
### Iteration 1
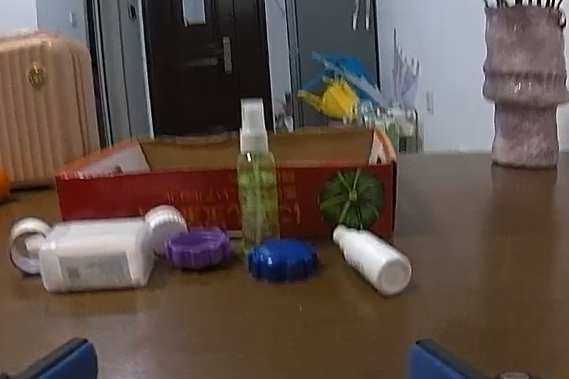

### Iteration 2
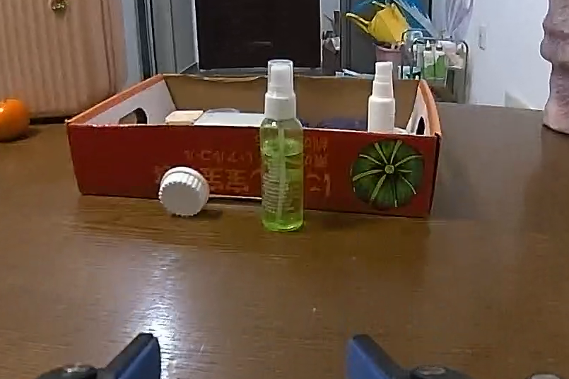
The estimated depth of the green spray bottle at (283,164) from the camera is thirty-nine centimetres.
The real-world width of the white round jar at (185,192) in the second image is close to four centimetres.
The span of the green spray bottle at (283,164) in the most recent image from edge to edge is three centimetres.
